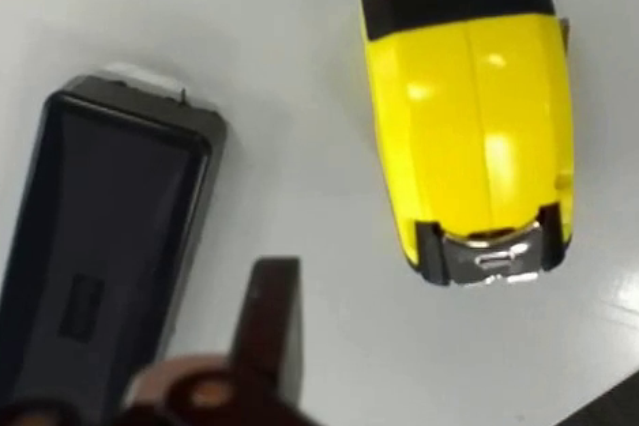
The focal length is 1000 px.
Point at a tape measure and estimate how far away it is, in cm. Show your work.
Location: (472, 113)
Opposite edges: (373, 118), (572, 103)
Apparent size = sqrt((572 - 373)^2 + (118 - 103)^2) = 200 px
Real size ≈ 4.6 cm
Depth = focal length * real size / apparent size = 1000 * 4.6 / 200 = 23.0 cm
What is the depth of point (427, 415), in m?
0.332
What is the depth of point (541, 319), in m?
0.323
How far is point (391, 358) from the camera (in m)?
0.327
